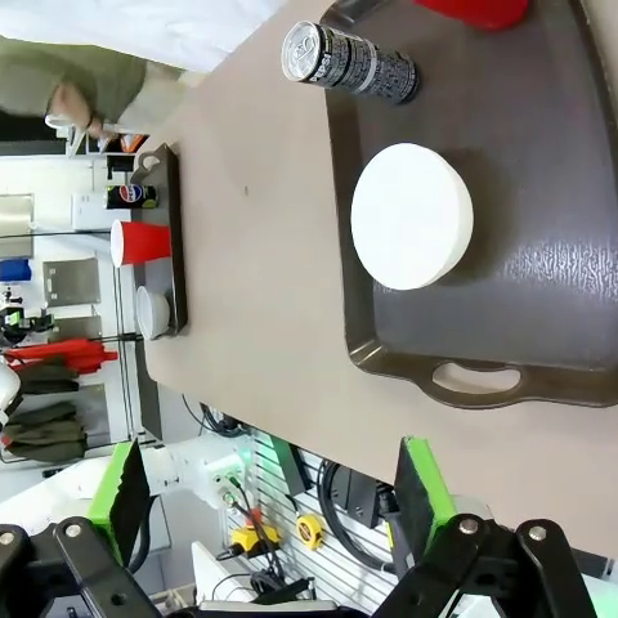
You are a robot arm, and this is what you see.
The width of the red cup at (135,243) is 8.1 centimetres.
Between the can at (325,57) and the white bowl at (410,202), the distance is 12.8 centimetres.
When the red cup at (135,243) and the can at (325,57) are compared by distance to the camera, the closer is the can.
